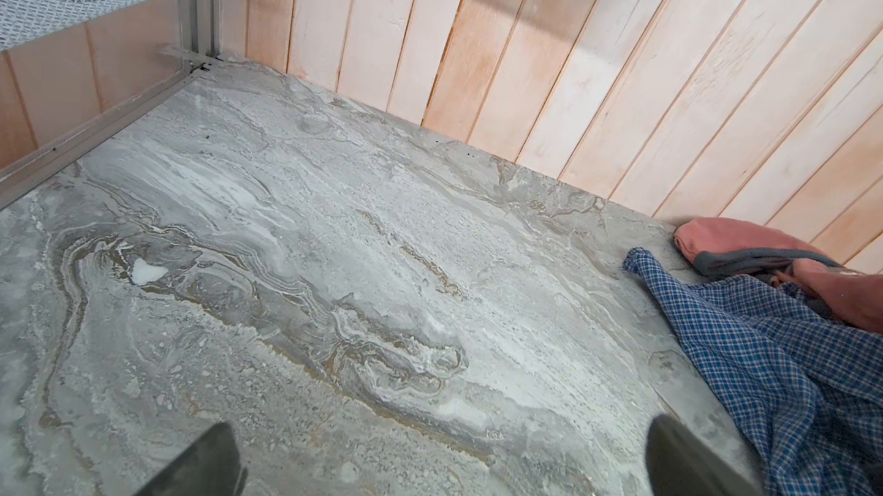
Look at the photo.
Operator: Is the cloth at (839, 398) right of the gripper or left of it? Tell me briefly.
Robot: The cloth at (839, 398)? right.
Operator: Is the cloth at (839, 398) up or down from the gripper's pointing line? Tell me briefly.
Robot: Move the gripper down.
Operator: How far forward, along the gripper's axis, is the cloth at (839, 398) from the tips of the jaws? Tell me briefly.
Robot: Something like 0.149 m.
